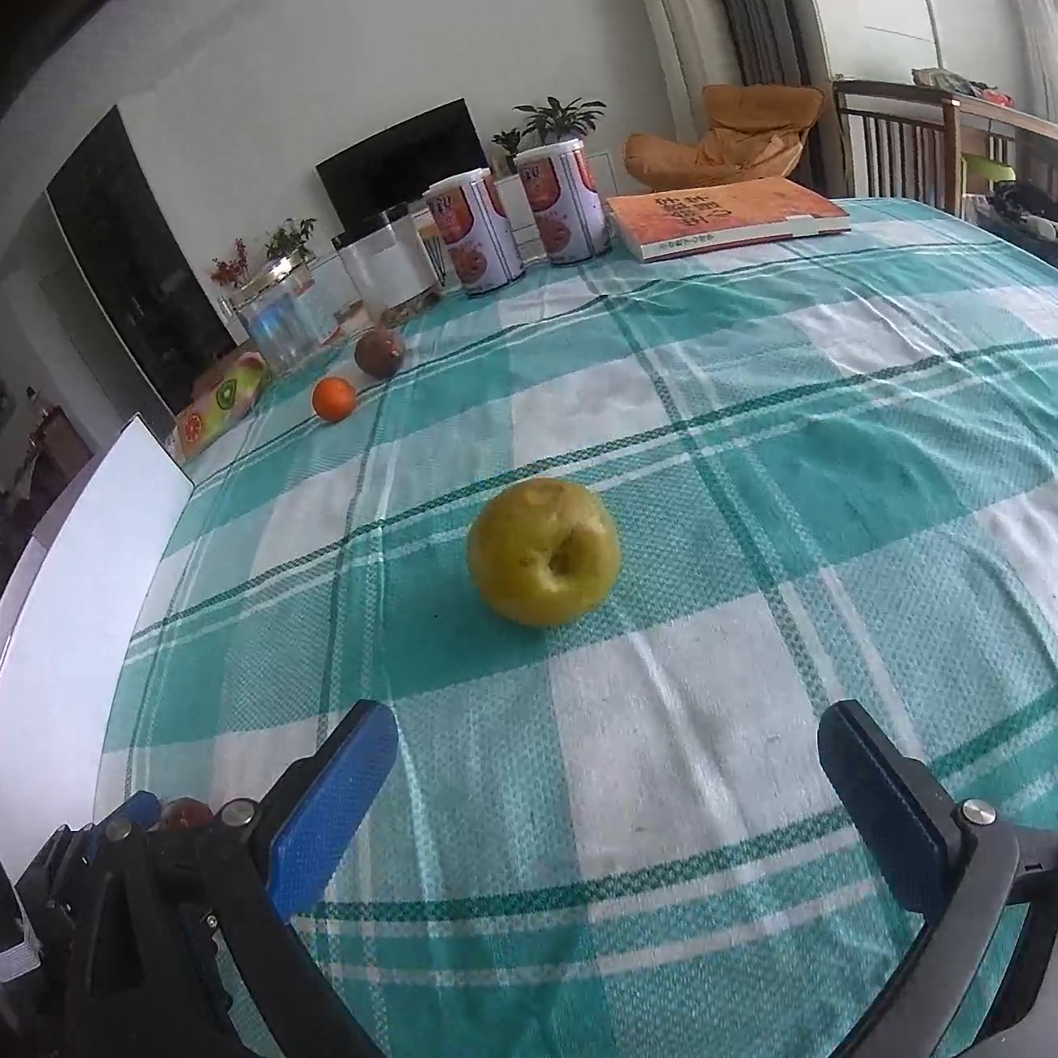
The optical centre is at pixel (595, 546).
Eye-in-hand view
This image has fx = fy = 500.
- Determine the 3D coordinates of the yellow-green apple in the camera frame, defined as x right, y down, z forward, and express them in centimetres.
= -1.8, -0.2, 14.7
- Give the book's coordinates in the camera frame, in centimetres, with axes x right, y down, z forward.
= 10.5, -30.0, 35.6
